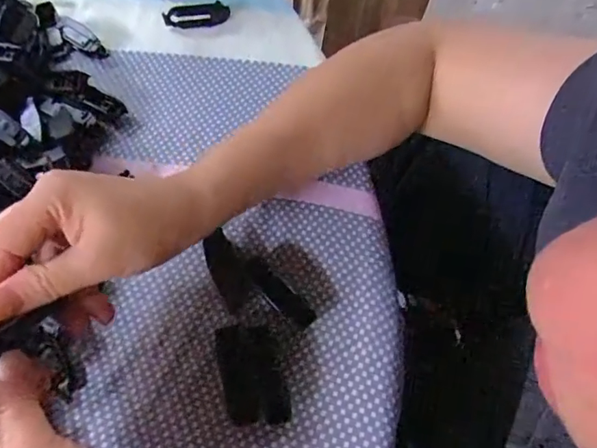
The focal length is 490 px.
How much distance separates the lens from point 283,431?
274mm

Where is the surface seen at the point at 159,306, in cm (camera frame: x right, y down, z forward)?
(-8.9, 5.3, 31.2)

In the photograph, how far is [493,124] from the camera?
300mm

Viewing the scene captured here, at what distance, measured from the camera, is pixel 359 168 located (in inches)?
13.49

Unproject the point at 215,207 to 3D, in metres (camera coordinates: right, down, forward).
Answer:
(-0.045, -0.009, 0.266)

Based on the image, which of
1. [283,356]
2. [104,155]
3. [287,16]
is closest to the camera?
[283,356]

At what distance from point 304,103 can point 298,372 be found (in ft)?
0.549

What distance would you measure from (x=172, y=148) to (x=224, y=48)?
0.344 ft

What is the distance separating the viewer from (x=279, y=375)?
0.288 metres

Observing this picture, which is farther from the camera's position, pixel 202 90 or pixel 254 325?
pixel 202 90

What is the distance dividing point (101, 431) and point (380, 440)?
159 millimetres

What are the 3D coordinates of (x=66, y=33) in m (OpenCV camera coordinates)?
(-0.196, -0.161, 0.411)

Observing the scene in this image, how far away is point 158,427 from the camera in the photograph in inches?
11.02

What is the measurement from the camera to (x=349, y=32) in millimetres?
1135

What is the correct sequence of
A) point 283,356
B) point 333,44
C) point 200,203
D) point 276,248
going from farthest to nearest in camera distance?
point 333,44 → point 276,248 → point 283,356 → point 200,203

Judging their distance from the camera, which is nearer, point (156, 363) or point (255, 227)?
point (156, 363)

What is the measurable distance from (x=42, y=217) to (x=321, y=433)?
0.608ft

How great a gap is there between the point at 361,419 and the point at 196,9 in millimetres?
345

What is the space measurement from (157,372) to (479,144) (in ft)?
0.829

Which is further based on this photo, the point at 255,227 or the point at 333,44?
the point at 333,44

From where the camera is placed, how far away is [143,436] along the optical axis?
27.8cm

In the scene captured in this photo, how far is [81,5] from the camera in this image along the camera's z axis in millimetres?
436

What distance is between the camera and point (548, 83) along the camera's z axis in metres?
0.274
